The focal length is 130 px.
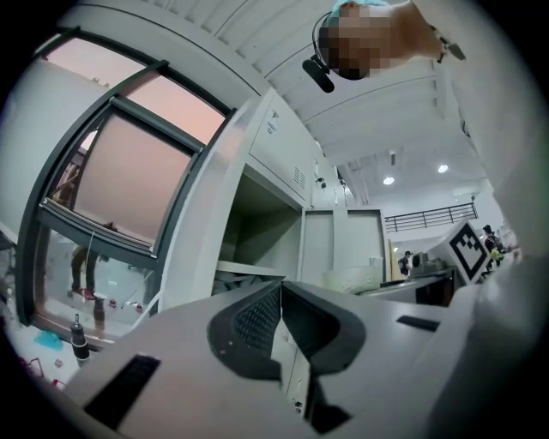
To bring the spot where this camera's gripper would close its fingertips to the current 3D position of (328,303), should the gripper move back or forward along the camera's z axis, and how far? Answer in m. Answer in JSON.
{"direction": "back", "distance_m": 0.043}

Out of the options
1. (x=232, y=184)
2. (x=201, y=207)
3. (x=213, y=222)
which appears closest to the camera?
(x=213, y=222)

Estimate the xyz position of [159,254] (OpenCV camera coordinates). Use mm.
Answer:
(-658, 203, 570)

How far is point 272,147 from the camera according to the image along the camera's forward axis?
34.9 centimetres

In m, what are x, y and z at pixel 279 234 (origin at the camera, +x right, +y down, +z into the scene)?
(0.012, 0.062, 0.488)

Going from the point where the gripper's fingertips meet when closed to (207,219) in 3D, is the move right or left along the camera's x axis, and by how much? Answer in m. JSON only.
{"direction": "left", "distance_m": 0.124}

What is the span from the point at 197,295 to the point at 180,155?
3.432 feet

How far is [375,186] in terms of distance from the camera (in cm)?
513.8

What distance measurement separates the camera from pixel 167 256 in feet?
1.924

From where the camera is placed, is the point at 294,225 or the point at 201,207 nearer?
the point at 201,207

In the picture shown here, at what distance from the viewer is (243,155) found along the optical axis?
0.870 ft

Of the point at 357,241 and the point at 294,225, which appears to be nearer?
the point at 357,241

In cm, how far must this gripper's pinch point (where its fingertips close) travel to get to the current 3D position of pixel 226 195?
17.7

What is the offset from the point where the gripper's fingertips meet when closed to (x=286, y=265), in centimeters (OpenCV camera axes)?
(2.6, 10.5, 31.0)

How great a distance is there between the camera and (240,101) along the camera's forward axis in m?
1.026

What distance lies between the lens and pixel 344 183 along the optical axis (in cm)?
100.9

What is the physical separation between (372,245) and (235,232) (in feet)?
1.943

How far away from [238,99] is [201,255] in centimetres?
152.6

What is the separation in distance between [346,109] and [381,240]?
170.1cm

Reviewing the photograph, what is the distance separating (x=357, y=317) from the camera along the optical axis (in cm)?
4.8

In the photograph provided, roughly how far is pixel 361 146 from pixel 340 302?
197.9 cm

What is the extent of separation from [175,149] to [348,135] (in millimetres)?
2009

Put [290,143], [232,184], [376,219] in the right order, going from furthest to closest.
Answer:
[290,143]
[376,219]
[232,184]

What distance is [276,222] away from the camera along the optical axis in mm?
519

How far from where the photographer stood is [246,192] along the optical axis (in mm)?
392

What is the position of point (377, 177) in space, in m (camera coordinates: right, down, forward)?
(4.424, -1.759, 4.643)

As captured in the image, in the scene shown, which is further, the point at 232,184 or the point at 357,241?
the point at 357,241
